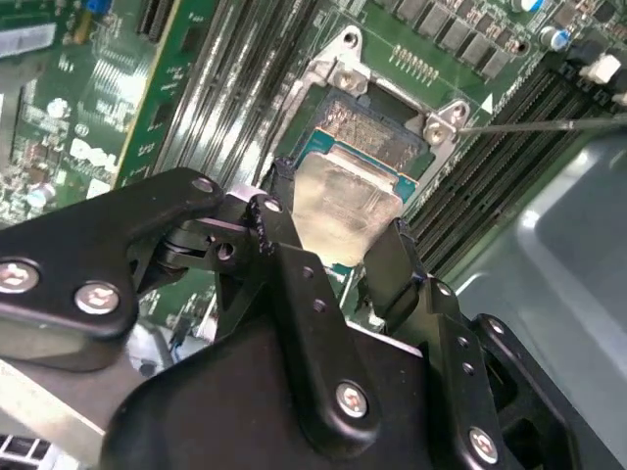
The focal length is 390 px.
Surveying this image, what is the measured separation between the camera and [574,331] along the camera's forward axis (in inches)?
5.91

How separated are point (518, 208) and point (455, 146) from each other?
5.1 centimetres

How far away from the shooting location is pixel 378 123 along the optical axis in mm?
166

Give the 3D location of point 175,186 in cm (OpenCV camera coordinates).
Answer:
(-3.4, -1.2, 9.9)

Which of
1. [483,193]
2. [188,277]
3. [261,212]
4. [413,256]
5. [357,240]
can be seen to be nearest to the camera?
[261,212]

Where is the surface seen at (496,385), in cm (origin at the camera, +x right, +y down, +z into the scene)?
(4.9, 4.0, 10.2)

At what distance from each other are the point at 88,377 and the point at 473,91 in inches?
6.56

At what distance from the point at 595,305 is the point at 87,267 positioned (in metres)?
0.170

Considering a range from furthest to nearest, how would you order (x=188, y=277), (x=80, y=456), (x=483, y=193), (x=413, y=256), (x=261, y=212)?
(x=188, y=277) → (x=483, y=193) → (x=413, y=256) → (x=261, y=212) → (x=80, y=456)

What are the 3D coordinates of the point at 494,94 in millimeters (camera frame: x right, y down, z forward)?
(77, -59, 163)

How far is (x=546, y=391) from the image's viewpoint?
0.306ft

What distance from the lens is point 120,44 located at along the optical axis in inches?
5.88

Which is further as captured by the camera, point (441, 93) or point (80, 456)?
point (441, 93)

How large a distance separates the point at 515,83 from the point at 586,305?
0.310ft

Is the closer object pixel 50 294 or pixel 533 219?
pixel 50 294

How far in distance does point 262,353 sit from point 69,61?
0.490 ft

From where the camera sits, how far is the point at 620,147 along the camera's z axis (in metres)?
0.167

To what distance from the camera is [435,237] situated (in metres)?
0.202

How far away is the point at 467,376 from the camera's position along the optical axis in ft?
0.271

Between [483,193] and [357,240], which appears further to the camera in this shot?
[483,193]

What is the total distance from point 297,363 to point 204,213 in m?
0.050

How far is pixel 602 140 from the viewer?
173 millimetres

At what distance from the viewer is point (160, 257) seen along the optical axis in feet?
0.316
